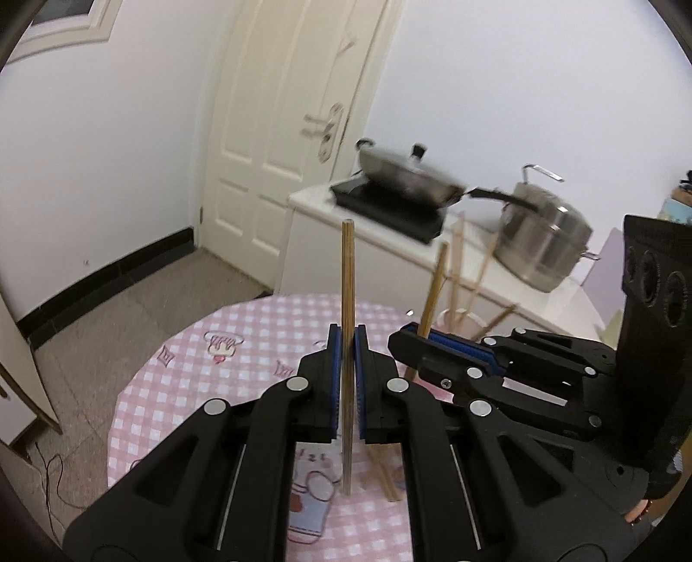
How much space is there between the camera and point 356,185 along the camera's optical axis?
69.5cm

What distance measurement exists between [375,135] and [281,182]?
0.496 m

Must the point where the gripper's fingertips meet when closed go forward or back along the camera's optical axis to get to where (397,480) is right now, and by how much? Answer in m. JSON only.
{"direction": "forward", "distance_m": 0.088}

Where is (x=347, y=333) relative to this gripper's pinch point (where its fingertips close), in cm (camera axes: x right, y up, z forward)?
(0.0, 0.5, -1.5)

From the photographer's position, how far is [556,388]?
0.313ft

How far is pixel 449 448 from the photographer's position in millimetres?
51

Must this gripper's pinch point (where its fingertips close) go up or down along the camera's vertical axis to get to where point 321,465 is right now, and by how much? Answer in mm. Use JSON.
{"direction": "down", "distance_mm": 171}

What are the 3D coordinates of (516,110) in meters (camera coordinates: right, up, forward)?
(0.591, 0.549, 0.681)

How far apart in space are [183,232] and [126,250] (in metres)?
0.426

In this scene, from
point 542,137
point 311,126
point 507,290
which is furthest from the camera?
point 311,126

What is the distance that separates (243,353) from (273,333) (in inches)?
2.20

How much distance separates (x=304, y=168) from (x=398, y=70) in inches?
22.81

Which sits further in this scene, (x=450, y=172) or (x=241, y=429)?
(x=450, y=172)

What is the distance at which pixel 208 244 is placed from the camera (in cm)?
157.4

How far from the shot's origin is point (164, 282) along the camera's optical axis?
4.079 ft

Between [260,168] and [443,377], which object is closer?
[443,377]

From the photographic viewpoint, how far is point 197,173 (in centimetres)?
136.2

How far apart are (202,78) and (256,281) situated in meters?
1.261

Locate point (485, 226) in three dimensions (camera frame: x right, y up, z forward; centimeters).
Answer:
(51.5, 15.2, 90.9)

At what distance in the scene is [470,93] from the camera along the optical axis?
0.726 metres

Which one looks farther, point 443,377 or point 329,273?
point 329,273

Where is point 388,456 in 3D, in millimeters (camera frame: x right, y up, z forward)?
(45, -213, 243)

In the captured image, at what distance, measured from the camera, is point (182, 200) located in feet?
4.596

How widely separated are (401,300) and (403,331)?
47.9cm

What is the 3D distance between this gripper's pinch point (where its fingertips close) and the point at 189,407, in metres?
0.230

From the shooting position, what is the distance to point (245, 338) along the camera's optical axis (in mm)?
332

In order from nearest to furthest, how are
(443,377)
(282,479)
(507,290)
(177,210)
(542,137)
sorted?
(282,479), (443,377), (507,290), (542,137), (177,210)
